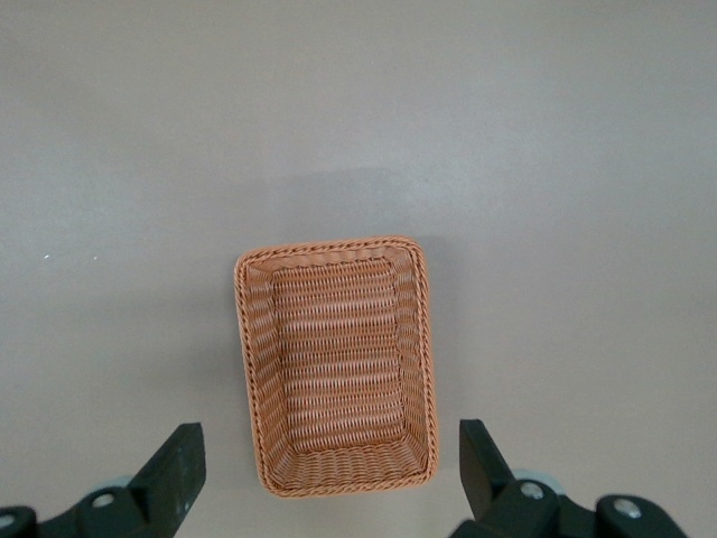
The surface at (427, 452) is 5.4 centimetres above the table.
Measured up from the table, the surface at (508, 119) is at 0.0 centimetres.
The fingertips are 44.9 centimetres off the table.
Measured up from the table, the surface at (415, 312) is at 4.7 centimetres.
